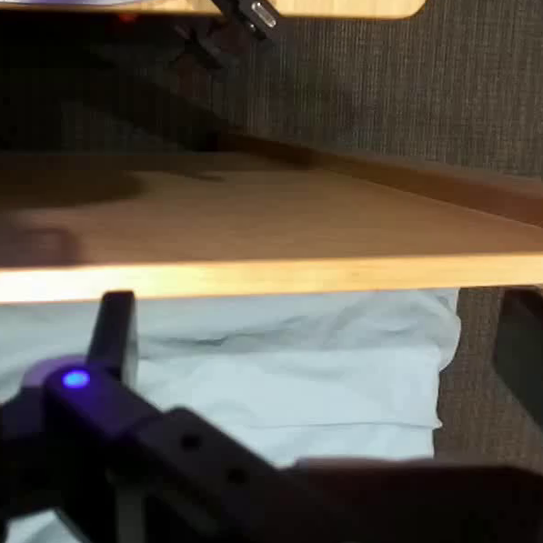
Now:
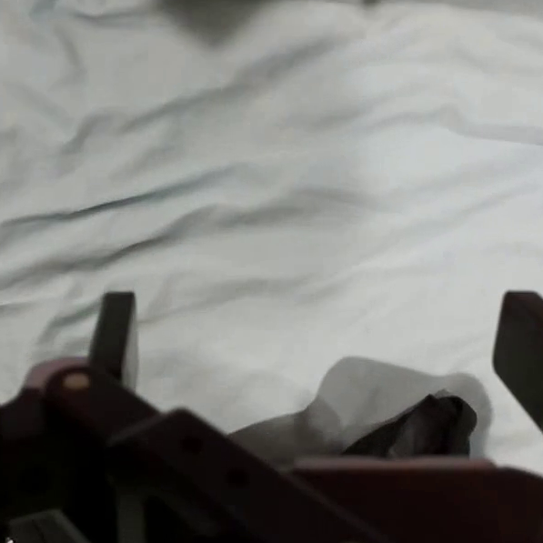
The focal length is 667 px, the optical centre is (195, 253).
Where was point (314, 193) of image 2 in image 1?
hidden
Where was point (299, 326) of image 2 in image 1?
out of view
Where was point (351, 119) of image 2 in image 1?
hidden
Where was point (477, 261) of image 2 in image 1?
hidden
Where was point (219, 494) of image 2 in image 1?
on the gripper
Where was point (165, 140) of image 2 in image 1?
hidden
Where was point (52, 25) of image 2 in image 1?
out of view
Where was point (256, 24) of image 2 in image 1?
hidden
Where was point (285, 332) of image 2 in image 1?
out of view
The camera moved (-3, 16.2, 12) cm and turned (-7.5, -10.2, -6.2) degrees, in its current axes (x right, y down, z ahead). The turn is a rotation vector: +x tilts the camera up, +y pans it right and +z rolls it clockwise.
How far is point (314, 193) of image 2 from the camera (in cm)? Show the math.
Match in image 1: hidden, so can't triangulate
Depth by eye ≈ 44.0 cm
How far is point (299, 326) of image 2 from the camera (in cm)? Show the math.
Match in image 1: out of view, so can't triangulate
Depth by eye ≈ 47.3 cm
